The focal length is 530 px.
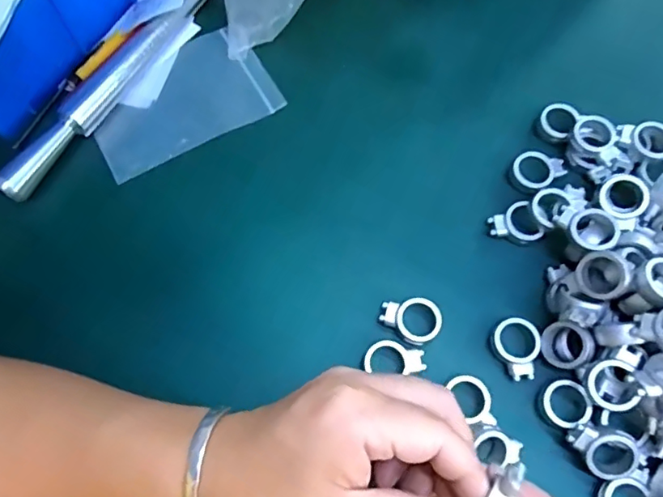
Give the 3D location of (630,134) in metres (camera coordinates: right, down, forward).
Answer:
(0.185, -0.071, 0.344)

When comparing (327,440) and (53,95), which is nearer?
(327,440)

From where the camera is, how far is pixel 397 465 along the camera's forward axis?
252 mm

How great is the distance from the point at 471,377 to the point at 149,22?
0.310 m

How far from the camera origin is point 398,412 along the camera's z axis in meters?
0.210

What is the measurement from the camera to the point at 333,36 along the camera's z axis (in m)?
0.368

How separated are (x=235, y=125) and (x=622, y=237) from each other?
247mm

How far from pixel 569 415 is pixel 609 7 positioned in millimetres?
312

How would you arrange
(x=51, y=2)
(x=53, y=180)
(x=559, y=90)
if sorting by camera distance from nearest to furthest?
(x=51, y=2), (x=53, y=180), (x=559, y=90)

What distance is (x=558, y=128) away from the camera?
358 mm

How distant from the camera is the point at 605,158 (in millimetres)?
341

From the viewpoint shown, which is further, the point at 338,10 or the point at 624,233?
the point at 338,10

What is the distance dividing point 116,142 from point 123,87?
0.123 feet

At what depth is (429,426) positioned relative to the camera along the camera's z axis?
211mm

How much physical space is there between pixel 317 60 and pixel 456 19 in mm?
104

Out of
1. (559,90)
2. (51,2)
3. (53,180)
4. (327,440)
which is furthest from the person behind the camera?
(559,90)

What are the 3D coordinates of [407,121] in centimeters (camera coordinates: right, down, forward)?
(5.1, -8.7, 36.8)

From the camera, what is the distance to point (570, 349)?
0.308m

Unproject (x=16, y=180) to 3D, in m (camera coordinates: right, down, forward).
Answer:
(-0.196, -0.043, 0.321)

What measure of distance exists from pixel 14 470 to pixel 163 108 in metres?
0.238

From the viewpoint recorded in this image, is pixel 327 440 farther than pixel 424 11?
No

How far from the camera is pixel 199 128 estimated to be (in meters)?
0.355

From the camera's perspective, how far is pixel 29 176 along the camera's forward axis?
0.326 meters
